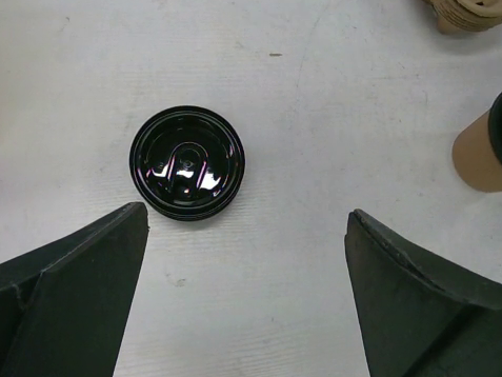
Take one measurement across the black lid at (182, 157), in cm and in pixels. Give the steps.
Actual size ≈ 9.0 cm
Opposite edges: (147, 121), (228, 203)
Size in pixels = √((228 - 147)² + (203 - 121)²) = 115 px
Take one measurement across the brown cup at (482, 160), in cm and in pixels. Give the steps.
Actual size ≈ 6.1 cm
Opposite edges: (466, 128), (497, 191)
Size in pixels = √((497 - 466)² + (191 - 128)²) = 70 px
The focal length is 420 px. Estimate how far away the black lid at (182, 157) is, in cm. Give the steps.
Distance = focal length × actual size / size in pixels = 420 × 9.0 / 115 = 32.9 cm
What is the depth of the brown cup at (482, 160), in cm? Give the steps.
Distance = focal length × actual size / size in pixels = 420 × 6.1 / 70 = 36.6 cm
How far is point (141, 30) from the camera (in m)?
0.397
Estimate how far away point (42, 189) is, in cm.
35.3
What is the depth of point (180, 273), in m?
0.350
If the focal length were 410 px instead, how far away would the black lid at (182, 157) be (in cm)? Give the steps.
Distance = focal length × actual size / size in pixels = 410 × 9.0 / 115 = 32.1 cm
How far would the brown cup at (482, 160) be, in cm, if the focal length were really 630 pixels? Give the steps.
Distance = focal length × actual size / size in pixels = 630 × 6.1 / 70 = 54.9 cm
